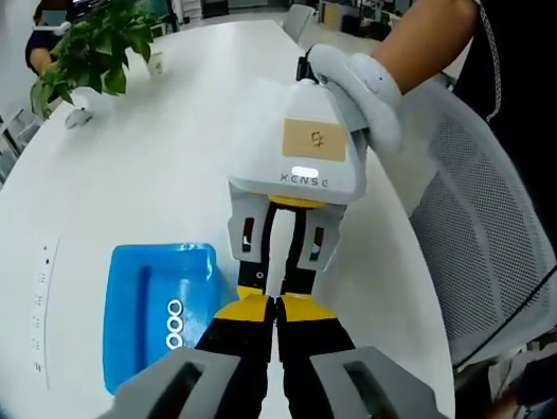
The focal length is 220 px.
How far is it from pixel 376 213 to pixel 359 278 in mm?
97

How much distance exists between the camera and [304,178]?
0.084 meters

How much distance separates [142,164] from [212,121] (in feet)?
0.528

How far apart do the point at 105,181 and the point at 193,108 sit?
0.813 feet

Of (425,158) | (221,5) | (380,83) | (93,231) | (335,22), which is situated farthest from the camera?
(221,5)

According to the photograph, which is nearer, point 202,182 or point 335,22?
point 202,182

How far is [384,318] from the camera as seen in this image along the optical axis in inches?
8.25

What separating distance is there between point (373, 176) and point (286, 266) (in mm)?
227

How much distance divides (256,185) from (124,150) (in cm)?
42.1

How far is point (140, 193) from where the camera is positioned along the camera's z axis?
0.992ft

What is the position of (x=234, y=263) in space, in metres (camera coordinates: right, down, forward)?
(-0.050, 0.063, 0.249)

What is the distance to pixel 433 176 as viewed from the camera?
29.6 cm

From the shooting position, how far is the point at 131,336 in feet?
0.586

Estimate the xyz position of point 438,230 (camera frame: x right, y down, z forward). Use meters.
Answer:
(0.255, 0.038, 0.288)

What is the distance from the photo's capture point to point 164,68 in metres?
0.621

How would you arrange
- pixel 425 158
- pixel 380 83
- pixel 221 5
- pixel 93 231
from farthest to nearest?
pixel 221 5 → pixel 425 158 → pixel 93 231 → pixel 380 83

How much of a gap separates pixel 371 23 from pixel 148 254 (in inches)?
218.52

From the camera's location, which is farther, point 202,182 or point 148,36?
point 148,36

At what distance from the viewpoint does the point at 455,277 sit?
0.238 meters

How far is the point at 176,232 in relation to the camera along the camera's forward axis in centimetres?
26.8

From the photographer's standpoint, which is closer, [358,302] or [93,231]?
[358,302]

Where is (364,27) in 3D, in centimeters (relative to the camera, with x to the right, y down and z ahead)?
(192.2, -389.7, 336.9)

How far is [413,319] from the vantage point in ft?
0.670
